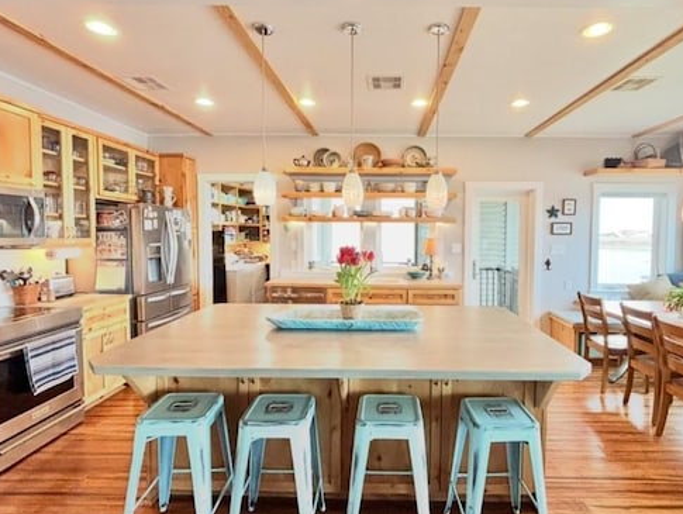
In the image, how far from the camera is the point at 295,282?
4952 millimetres

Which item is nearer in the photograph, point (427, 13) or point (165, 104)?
point (427, 13)

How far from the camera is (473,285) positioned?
5502 millimetres

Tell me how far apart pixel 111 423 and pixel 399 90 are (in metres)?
3.41

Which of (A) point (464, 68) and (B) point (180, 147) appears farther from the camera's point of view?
(B) point (180, 147)

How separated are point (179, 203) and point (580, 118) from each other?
15.0ft

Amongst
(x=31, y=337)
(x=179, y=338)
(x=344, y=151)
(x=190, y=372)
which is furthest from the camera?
(x=344, y=151)

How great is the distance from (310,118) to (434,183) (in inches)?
81.7

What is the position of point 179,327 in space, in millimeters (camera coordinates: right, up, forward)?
(-909, -396, 2577)

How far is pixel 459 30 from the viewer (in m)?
2.46

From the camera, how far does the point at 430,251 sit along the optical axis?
17.2 feet

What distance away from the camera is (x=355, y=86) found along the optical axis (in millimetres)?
3553

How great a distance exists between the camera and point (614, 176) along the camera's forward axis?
511 cm

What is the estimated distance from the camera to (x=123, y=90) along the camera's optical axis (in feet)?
12.5

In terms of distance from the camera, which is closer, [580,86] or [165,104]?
[580,86]

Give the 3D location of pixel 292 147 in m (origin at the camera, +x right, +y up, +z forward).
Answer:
(-0.59, 1.36, 5.45)

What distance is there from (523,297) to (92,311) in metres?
4.65

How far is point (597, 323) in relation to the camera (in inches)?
159

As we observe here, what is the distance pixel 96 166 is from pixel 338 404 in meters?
3.21

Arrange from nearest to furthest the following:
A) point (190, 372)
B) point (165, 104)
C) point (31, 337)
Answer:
point (190, 372) → point (31, 337) → point (165, 104)

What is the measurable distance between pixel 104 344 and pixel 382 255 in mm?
3115

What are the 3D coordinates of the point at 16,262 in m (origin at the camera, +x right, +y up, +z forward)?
(-2.57, -0.04, 3.70)

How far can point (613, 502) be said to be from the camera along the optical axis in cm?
226
